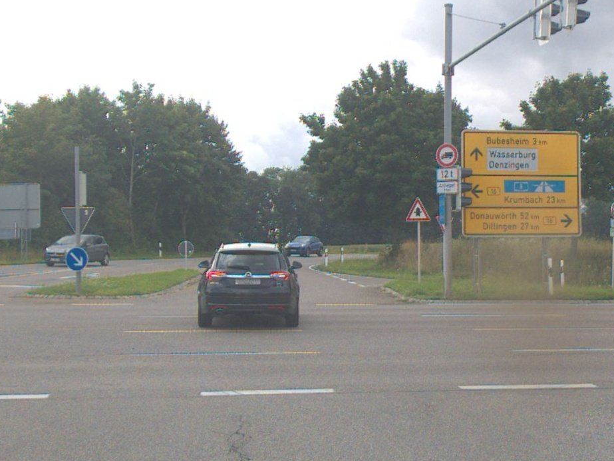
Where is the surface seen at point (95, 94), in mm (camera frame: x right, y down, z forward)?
(-15615, -9606, 82045)

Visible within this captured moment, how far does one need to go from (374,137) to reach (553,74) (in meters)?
14.5

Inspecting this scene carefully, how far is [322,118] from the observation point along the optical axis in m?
61.5

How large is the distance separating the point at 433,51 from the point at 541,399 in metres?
19.2

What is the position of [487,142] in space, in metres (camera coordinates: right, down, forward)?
(5.02, -2.34, 29.51)

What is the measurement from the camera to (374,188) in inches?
2297

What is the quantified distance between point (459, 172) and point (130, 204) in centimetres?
5416

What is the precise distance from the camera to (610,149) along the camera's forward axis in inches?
1746

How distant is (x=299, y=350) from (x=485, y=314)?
25.0 ft

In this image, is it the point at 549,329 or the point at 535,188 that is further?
the point at 535,188

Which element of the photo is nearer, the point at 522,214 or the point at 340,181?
the point at 522,214

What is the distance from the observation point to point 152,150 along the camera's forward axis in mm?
80330

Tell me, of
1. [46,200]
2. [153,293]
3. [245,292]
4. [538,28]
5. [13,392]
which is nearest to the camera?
[13,392]

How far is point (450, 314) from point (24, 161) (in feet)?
160

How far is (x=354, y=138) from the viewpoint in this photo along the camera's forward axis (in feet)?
194

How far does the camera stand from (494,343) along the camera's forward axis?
16.4 m

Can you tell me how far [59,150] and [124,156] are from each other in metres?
15.9

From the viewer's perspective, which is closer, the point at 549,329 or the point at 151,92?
the point at 549,329

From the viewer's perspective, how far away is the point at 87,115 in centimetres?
8075

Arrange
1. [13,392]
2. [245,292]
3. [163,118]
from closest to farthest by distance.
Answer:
1. [13,392]
2. [245,292]
3. [163,118]

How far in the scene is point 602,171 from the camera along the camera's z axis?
45382mm

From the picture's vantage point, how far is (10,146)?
68.9 m

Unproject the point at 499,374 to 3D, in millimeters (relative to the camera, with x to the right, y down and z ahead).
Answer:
(2320, 1654, 12768)
